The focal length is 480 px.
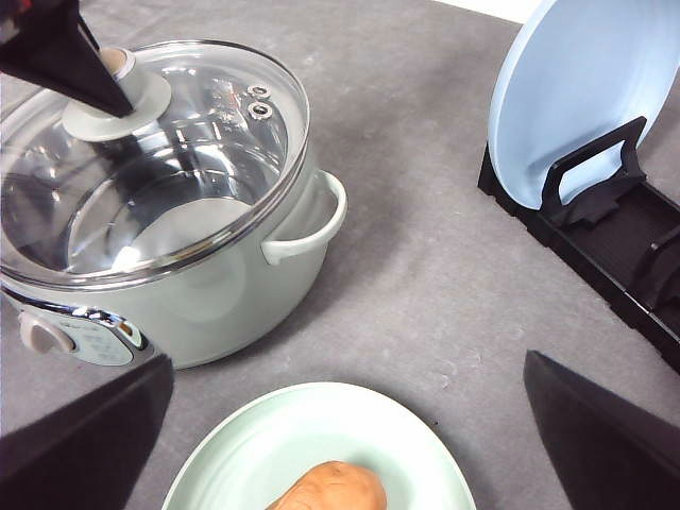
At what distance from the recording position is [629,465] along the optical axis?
0.078 meters

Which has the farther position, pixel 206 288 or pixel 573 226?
pixel 573 226

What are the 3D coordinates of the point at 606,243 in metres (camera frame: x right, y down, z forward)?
(0.224, -0.009, 0.422)

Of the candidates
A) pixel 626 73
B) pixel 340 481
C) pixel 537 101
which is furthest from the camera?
pixel 626 73

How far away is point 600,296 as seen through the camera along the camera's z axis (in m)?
0.401

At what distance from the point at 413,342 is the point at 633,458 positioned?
1.022 ft

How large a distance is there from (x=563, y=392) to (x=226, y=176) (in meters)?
0.399

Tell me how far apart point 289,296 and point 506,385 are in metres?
0.256

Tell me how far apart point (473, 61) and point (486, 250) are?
0.954 ft

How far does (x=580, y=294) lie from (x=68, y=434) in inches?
15.85

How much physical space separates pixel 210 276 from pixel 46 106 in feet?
0.735

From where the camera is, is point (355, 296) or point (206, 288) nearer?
point (206, 288)

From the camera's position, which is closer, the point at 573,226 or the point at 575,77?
the point at 575,77

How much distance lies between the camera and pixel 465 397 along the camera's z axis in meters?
0.360

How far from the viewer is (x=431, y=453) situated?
0.320m

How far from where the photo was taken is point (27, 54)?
9.66 inches

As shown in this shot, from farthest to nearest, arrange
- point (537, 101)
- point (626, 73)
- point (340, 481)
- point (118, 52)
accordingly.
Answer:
point (626, 73) > point (537, 101) > point (118, 52) > point (340, 481)

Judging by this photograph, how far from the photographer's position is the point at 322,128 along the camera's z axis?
0.547 m

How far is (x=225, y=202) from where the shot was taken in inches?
17.82

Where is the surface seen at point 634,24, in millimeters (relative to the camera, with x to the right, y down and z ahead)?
(231, -185, 389)

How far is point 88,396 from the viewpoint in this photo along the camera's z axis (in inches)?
3.62

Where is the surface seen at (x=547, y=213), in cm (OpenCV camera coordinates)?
(17.2, -3.5, 41.8)

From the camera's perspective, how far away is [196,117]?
42.3 cm
